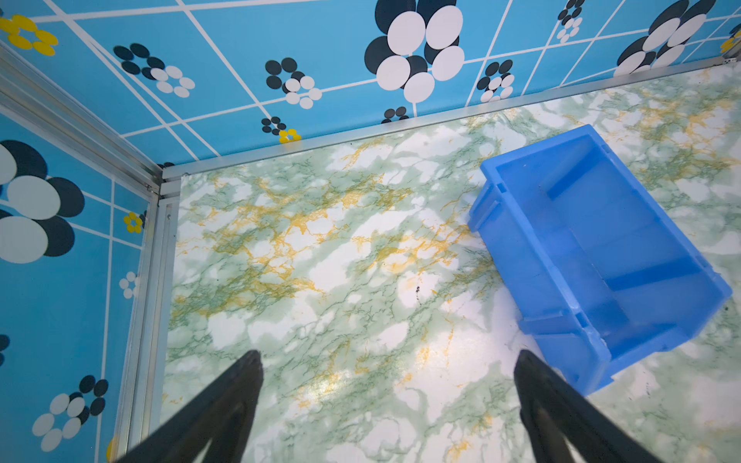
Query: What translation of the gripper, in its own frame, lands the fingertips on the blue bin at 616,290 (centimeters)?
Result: Right: 31.1 centimeters / down: 14.4 centimeters / forward: 20.2 centimeters.
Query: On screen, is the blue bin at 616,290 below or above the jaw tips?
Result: Above.
